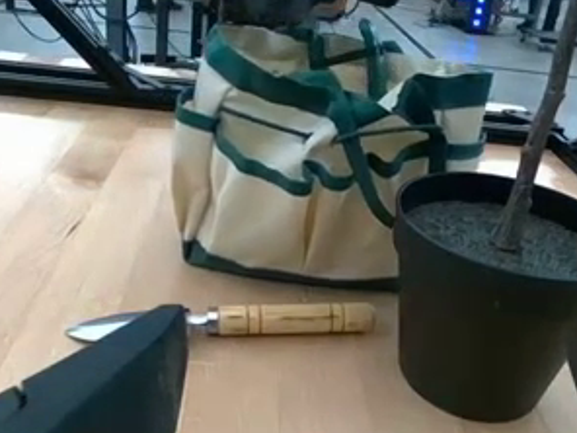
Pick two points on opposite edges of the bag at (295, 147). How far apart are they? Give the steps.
True size ≈ 18.0 cm
Edge pixels: (174, 133), (472, 169)
Size in the image = √((472 - 174)² + (169 - 133)²) = 300 px
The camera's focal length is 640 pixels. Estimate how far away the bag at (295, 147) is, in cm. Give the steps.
Depth = focal length · true size / size in the image = 640 · 18.0 / 300 = 38.4 cm
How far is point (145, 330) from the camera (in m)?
0.093
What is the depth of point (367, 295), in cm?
41.3
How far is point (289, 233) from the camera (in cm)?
37.3
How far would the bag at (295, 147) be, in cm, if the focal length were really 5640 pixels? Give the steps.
Depth = focal length · true size / size in the image = 5640 · 18.0 / 300 = 338.4 cm
